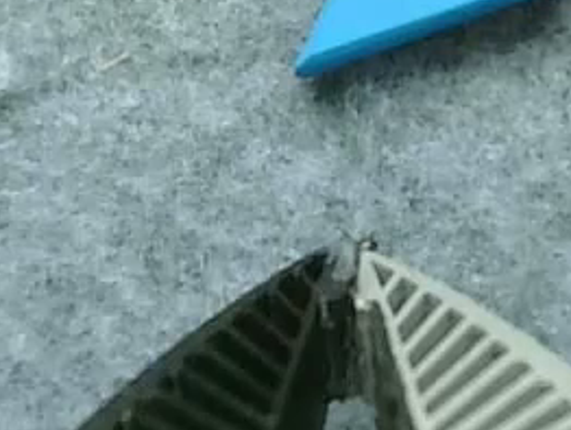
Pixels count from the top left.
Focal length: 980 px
From this vantage point, how far off is the point at (402, 12)?
1. 0.215 meters 2. 0.376 meters 3. 0.123 meters
Answer: 3.
Range to the point at (16, 383)?
1. 0.146 meters 2. 0.031 meters 3. 0.052 meters 4. 0.087 meters
Answer: 1.
From where this photo was taken, how far away is the point at (57, 306)?
1. 0.294 meters 2. 0.071 meters 3. 0.144 meters 4. 0.035 meters
Answer: 3.
Please identify which of the point at (166, 123) and the point at (162, 385) is nearest the camera.
1. the point at (166, 123) 2. the point at (162, 385)
Answer: 2.
I'd like to know the distance between the point at (57, 306) and the point at (166, 123).
1. 0.052 meters 2. 0.017 meters 3. 0.030 meters
Answer: 3.
How far back from the lens is the point at (66, 70)?
1. 0.260 meters 2. 0.079 meters 3. 0.143 meters 4. 0.043 meters
Answer: 3.
the camera and the point at (127, 276) more than 0.1 meters apart?
1. Yes 2. No
Answer: 1.
